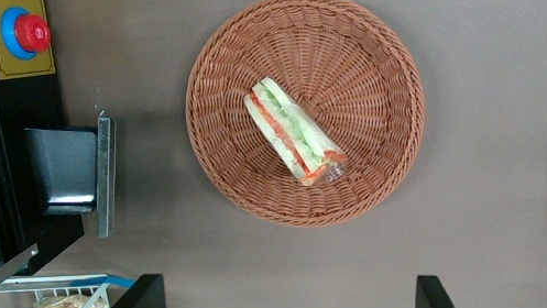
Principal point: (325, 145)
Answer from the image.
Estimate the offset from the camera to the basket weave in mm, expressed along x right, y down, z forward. [-2, -125, 539]
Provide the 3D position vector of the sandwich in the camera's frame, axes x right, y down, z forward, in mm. [-19, 9, 473]
